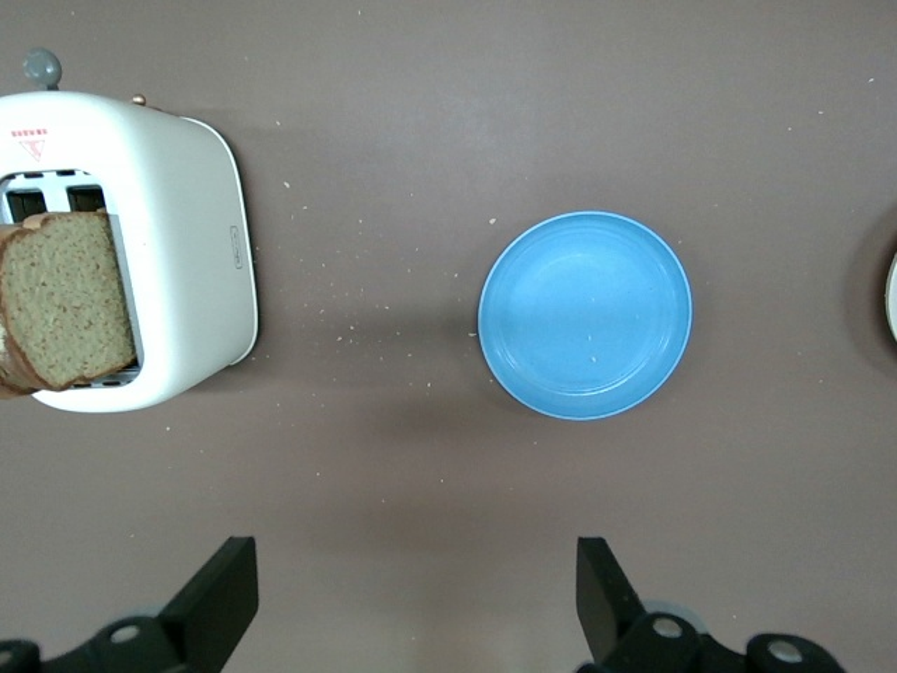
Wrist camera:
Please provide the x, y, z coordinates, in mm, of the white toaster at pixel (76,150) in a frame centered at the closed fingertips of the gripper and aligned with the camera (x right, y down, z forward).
(-234, -187, 185)
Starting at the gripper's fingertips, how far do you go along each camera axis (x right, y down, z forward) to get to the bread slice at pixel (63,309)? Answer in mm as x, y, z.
(-233, -83, 172)
